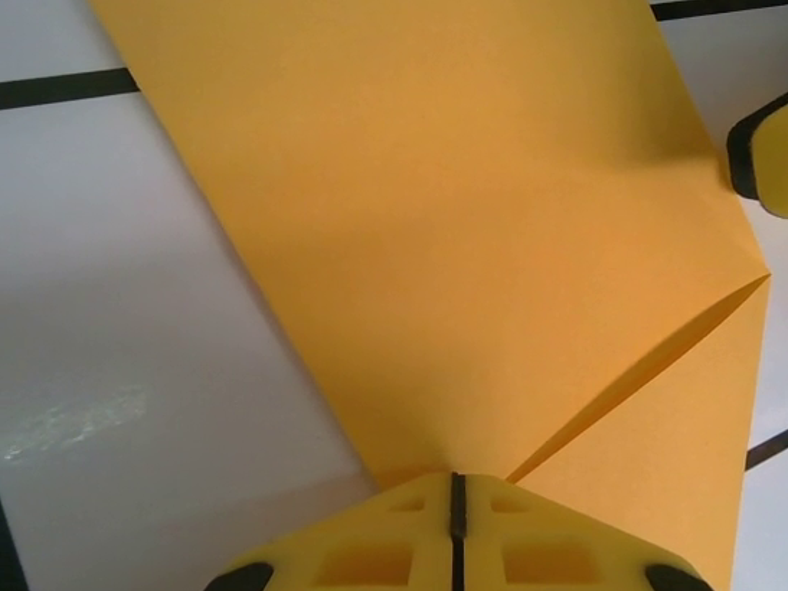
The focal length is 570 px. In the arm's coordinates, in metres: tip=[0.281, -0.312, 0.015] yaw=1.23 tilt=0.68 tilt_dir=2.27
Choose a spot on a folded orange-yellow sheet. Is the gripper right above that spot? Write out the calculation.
Folded orange-yellow sheet: at (468, 205)
Where the gripper would land: (444, 493)
Offset right in the image ≈ 0.004 m
Offset up in the image ≈ 0.052 m
Image right, in the arm's axes = (cos(yaw), sin(yaw)) = (cos(1.23), sin(1.23)) = (0.334, 0.942)
Image up, in the arm's axes = (-sin(yaw), cos(yaw)) = (-0.942, 0.334)
Move = offset right · image right + offset up · image up = 0.004 · (0.334, 0.942) + 0.052 · (-0.942, 0.334) = (-0.048, 0.021) m
Goal = tip + move = (0.281, -0.312) + (-0.048, 0.021) = (0.233, -0.291) m
Distance to move = √((-0.048)² + 0.021²) = 0.052 m
Lined up (within 0.02 m)? 0.052 ≥ 0.02, so no
